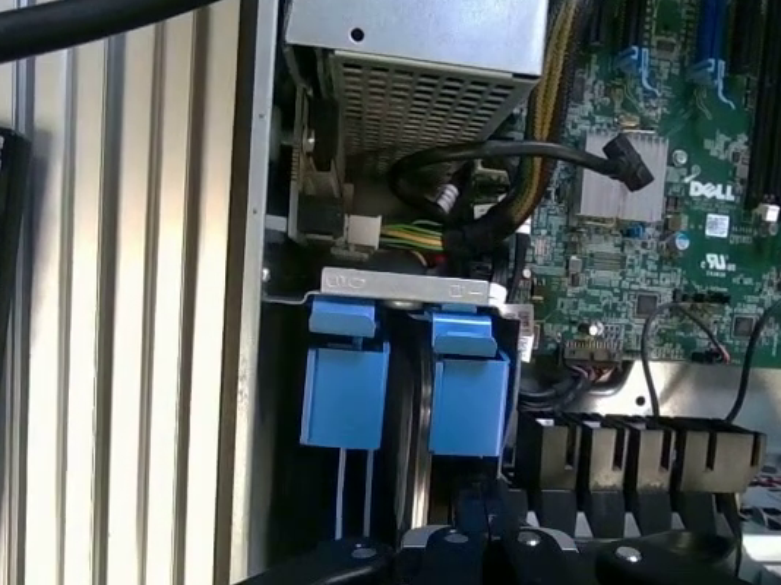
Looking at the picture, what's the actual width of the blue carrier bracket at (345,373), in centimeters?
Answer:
2.1 cm.
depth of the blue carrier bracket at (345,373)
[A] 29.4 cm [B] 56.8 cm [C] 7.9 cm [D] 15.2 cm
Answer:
[D]
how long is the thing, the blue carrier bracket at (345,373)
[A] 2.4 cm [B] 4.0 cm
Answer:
[B]
